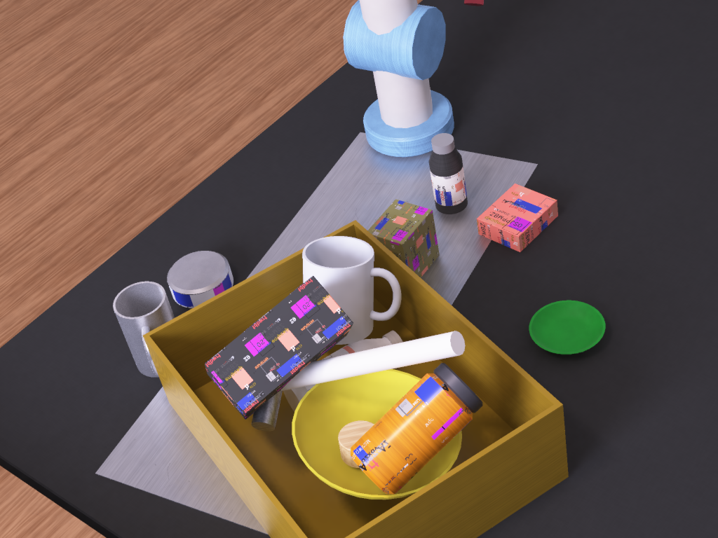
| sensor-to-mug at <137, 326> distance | 5.0 feet. |
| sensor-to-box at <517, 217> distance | 5.4 feet. |
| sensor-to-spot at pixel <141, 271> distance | 5.7 feet. |
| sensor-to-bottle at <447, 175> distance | 5.5 feet. |
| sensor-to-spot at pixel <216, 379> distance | 4.3 feet. |
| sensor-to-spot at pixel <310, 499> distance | 4.6 feet. |
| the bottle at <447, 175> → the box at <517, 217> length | 0.4 feet. |
